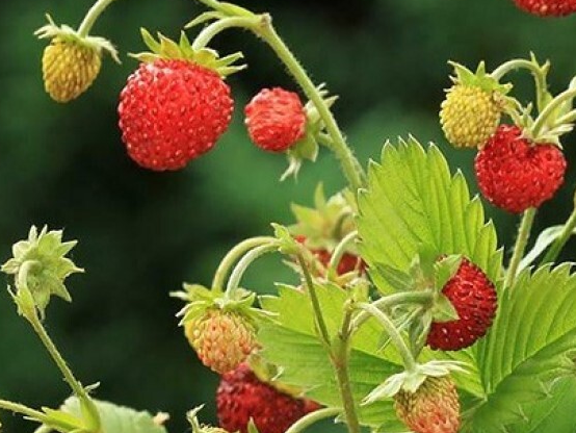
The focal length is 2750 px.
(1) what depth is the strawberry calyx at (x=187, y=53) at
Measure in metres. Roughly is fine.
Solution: 0.33 m
